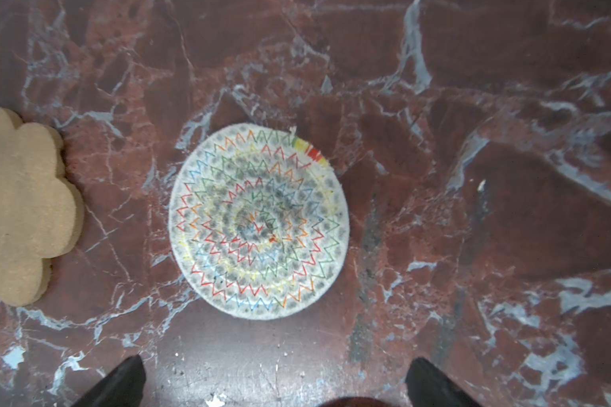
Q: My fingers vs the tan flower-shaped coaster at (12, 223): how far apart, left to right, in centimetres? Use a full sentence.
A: To line the gripper up with the tan flower-shaped coaster at (12, 223), it needs to move 17.6 centimetres to the left.
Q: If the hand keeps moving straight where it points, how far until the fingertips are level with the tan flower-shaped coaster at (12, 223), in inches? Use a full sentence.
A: In the gripper's forward direction, the gap from the tips to the tan flower-shaped coaster at (12, 223) measures 4.1 inches.
